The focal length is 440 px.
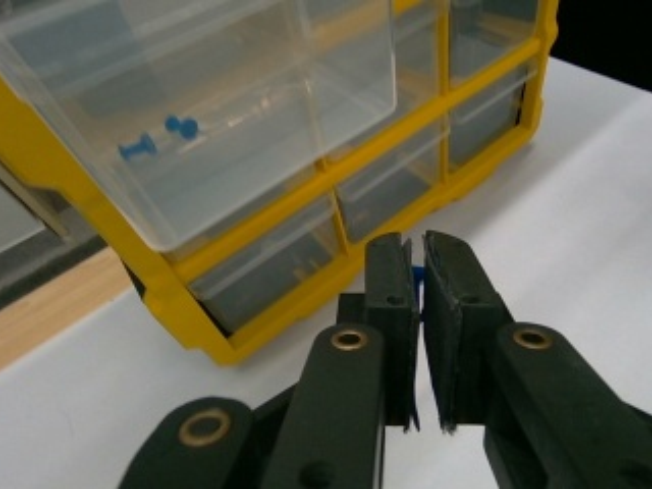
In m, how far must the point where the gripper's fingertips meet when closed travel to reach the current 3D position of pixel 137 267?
0.190

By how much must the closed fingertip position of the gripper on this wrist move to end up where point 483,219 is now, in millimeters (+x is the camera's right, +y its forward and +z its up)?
(130, 296, 32)

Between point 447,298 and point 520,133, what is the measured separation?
0.418 m

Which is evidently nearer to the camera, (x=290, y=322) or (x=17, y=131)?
(x=17, y=131)

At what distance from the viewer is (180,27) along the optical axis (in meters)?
0.175

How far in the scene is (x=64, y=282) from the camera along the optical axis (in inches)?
19.43

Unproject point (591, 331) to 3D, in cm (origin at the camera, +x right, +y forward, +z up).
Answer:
(20.4, 32.0, -6.6)

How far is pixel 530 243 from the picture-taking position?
38.0cm

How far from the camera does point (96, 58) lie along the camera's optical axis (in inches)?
6.55

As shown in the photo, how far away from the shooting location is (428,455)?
11.47 inches

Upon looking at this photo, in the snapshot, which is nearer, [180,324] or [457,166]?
[180,324]

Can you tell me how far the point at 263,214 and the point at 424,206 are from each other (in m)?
0.171

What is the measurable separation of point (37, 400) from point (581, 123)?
1.919 feet

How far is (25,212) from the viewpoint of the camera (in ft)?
4.421

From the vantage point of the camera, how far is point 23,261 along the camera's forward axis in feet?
4.605

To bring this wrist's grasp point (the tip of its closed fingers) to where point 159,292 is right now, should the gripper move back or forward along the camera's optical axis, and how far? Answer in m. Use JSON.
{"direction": "forward", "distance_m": 0.159}

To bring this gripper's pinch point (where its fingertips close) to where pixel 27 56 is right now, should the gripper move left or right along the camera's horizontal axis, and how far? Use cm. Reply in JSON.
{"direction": "left", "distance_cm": 11.8}

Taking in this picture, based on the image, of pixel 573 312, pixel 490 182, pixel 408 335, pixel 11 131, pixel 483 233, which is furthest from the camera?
pixel 490 182

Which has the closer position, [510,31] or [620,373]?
[620,373]

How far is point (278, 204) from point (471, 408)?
0.766 ft

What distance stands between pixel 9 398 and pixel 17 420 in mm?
26

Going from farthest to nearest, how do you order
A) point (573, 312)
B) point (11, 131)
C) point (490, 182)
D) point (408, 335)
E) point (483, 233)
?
point (490, 182) → point (483, 233) → point (573, 312) → point (11, 131) → point (408, 335)

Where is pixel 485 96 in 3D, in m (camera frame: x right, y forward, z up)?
(0.137, 0.366, 0.126)

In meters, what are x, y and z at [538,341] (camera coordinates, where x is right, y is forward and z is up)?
(0.035, 0.070, -0.016)

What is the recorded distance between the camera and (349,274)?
0.378m

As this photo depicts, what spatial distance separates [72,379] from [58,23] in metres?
0.322

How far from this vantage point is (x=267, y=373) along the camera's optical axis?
0.354 metres
